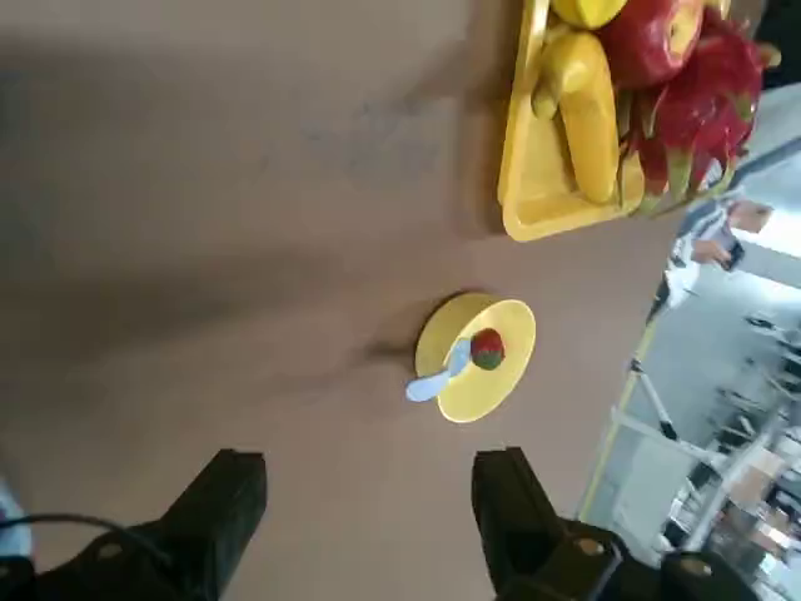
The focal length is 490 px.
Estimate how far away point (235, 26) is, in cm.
23.9
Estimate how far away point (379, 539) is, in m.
0.523
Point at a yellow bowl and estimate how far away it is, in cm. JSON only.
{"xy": [503, 367], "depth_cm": 45.8}
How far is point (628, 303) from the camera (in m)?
0.652
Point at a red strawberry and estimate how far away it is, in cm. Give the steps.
Location: (488, 348)
Opposite edges: (487, 328), (487, 369)
Size in the image = 369 − 328 = 41 px
True size ≈ 3.8 cm
Distance from the camera = focal length × true size ÷ size in the image = 490 × 3.8 ÷ 41 = 45.4 cm
